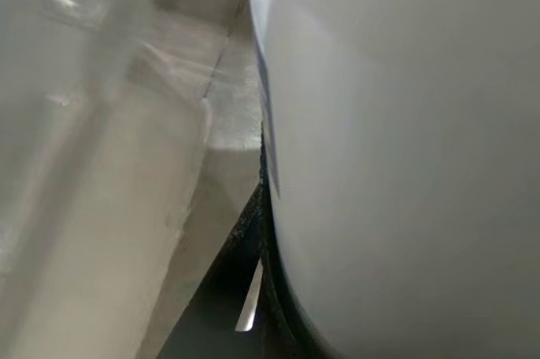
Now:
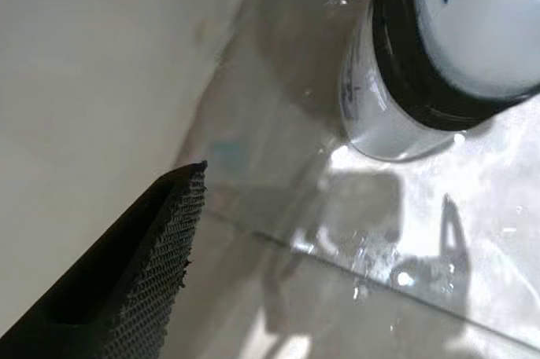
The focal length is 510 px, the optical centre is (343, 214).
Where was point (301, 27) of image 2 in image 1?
[234, 202]
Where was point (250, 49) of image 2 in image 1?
[202, 221]
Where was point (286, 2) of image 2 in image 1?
[223, 188]
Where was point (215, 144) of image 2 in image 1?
[182, 286]
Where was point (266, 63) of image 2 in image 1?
[213, 229]
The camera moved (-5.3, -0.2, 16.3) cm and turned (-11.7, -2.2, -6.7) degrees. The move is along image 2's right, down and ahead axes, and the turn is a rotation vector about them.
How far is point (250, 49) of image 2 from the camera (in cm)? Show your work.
Same point in image 1: (202, 221)
Lens distortion: small
Without the rotation = (202, 221) rotated by (11.7, 2.2, 6.7) degrees = (226, 101)
Shift in y = 101 − 49 = 52 px
Pixels from centre = 101 − 214 = -113 px
Depth = (focal length × move down − pixels from centre × move ahead) / shift = (510 × (-0.2) − (-113) × 16.3) / 52 = (-102 − (-1841.9)) / 52 = 1739.9 / 52 = 33.5 cm
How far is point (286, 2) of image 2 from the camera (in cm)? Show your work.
Same point in image 1: (223, 188)
Lens distortion: small
Without the rotation = (223, 188) rotated by (11.7, 2.2, 6.7) degrees = (250, 69)
Shift in y = 69 − 2 = 67 px
Pixels from centre = 69 − 214 = -145 px
Depth = (focal length × move down − pixels from centre × move ahead) / shift = (510 × (-0.2) − (-145) × 16.3) / 67 = (-102 − (-2363.5)) / 67 = 2261.5 / 67 = 33.8 cm
